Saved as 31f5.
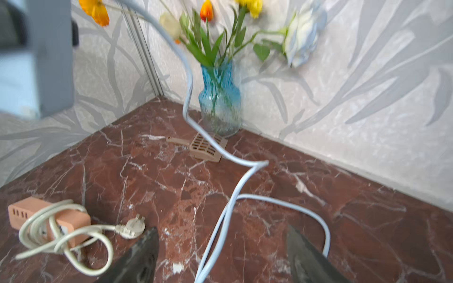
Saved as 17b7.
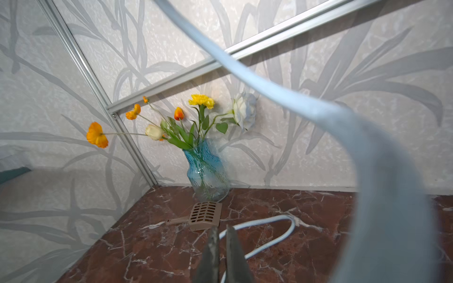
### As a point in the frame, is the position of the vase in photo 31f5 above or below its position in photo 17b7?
above

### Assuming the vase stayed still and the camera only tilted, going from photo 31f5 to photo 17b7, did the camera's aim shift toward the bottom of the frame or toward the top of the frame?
toward the top of the frame

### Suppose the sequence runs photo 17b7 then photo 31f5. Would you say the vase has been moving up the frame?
yes

